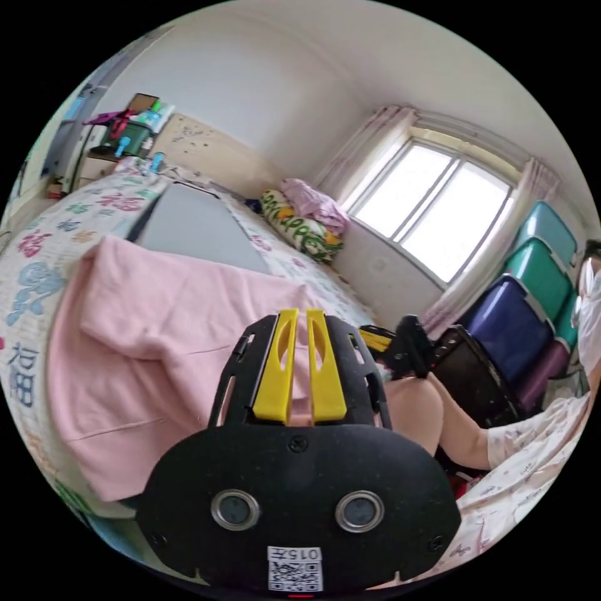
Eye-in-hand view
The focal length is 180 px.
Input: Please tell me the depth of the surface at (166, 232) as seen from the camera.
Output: 44.3 cm.
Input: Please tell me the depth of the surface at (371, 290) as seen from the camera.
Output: 165.6 cm.
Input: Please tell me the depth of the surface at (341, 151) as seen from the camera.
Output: 187.8 cm.
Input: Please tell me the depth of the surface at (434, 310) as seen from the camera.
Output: 111.0 cm.
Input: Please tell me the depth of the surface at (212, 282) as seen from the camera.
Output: 40.4 cm.
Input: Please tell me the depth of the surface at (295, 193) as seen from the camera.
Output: 160.9 cm.
